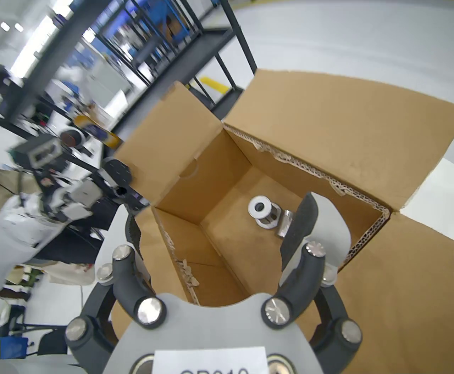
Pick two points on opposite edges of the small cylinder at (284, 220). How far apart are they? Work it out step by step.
Actual span ≈ 5.3 cm
Edges: (279, 236), (289, 210)
Span in the image = sqrt((289 - 279)^2 + (236 - 210)^2) = 28 px
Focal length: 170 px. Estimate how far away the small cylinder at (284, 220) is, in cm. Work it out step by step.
Depth = focal length * actual span / span in the image = 170 * 5.3 / 28 = 32.2 cm
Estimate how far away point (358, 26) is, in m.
1.23
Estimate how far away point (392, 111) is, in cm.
16.6
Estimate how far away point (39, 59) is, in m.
0.41
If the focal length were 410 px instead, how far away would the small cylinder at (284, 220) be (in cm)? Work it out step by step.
Depth = focal length * actual span / span in the image = 410 * 5.3 / 28 = 77.6 cm
